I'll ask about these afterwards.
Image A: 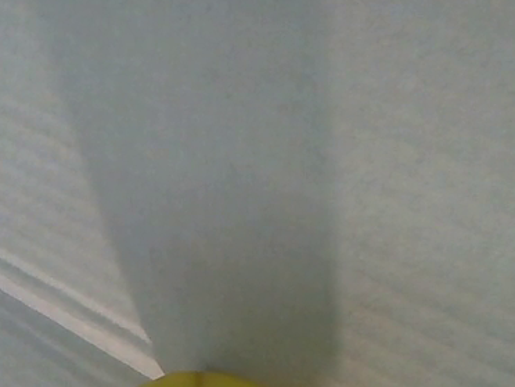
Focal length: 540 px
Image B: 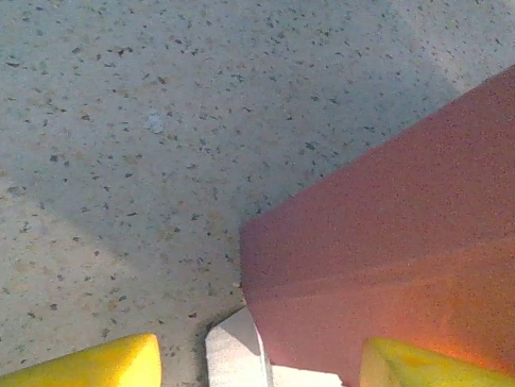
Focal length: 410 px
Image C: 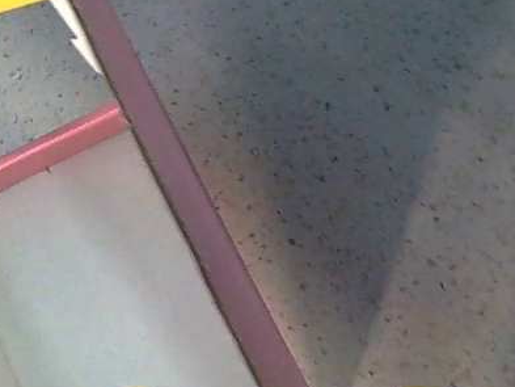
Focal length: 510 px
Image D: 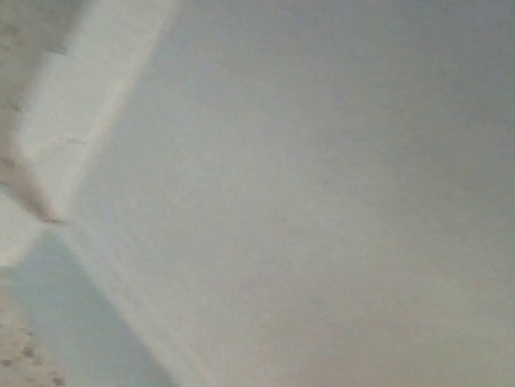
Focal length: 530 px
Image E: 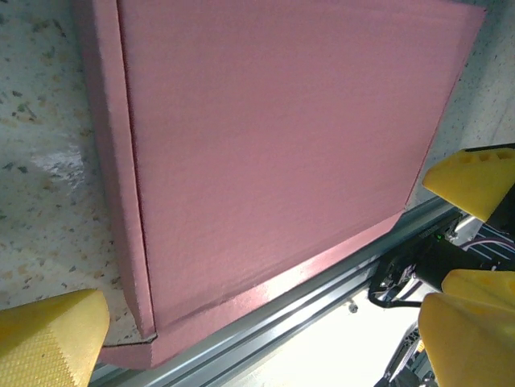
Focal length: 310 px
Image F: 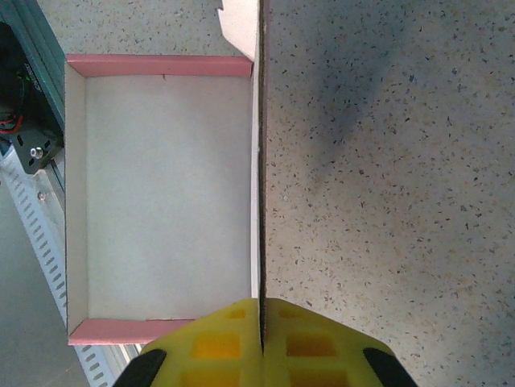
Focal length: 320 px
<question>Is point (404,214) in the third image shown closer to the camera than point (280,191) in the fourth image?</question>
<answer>No.</answer>
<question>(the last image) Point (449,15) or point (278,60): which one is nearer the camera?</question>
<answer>Point (449,15).</answer>
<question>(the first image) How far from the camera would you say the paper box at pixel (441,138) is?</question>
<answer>8.0 centimetres.</answer>
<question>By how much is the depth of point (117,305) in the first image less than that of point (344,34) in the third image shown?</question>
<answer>18.2 centimetres.</answer>
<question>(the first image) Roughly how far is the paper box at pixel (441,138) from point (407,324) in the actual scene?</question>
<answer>2.8 centimetres.</answer>
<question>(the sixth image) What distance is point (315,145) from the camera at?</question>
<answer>25.0 centimetres.</answer>
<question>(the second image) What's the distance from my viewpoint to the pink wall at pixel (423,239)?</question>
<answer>7.8 centimetres.</answer>
